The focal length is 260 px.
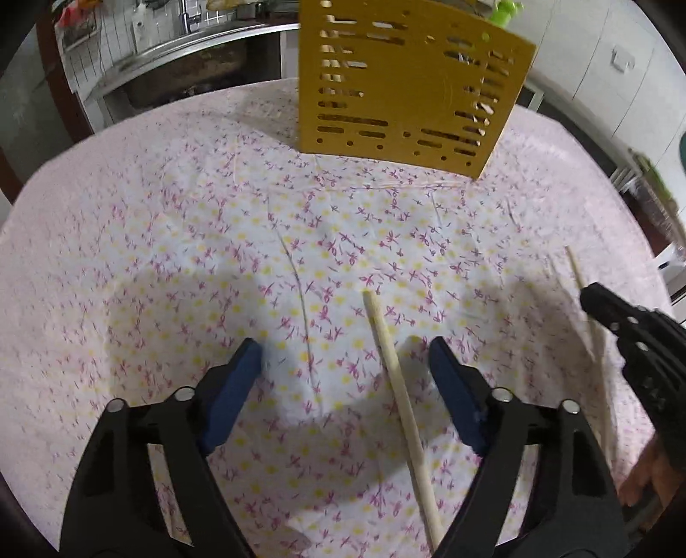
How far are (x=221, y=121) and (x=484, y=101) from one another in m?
0.23

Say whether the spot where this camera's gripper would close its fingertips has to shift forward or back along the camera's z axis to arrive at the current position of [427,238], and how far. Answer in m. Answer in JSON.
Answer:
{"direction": "forward", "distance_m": 0.024}

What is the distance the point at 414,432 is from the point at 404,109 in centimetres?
19.1

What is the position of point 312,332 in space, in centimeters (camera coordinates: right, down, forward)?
(-1.4, 2.8, 12.3)

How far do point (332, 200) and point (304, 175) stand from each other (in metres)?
0.03

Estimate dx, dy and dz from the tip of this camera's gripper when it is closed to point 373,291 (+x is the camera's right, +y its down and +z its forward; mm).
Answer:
(16, -26, 5)

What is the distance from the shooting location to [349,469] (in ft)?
0.30

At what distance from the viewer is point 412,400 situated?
110 mm

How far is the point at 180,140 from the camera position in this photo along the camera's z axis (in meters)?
0.19

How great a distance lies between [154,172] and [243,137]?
0.271ft

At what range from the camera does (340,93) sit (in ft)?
0.48

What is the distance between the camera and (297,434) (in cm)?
9.9

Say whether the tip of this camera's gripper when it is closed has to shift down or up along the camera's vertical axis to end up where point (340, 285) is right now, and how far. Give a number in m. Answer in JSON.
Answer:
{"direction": "up", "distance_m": 0.029}

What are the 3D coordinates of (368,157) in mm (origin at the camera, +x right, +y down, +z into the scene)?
(20, -90, 191)

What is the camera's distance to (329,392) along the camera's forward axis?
0.11 meters

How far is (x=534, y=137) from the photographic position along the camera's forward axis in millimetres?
264

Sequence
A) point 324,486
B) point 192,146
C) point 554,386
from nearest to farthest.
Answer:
point 324,486
point 554,386
point 192,146

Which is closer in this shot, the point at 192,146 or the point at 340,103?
the point at 340,103

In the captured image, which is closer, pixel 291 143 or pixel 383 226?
pixel 383 226

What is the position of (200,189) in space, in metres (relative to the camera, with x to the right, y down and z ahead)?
(-0.099, -0.059, 0.160)

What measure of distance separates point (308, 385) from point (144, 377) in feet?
0.29

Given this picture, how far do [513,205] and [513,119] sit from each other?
22.5 centimetres

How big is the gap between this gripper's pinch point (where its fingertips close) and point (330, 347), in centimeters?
1.2

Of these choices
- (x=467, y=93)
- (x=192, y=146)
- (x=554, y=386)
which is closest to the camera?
(x=554, y=386)

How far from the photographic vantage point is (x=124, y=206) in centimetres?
14.9

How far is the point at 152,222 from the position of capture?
5.67 inches
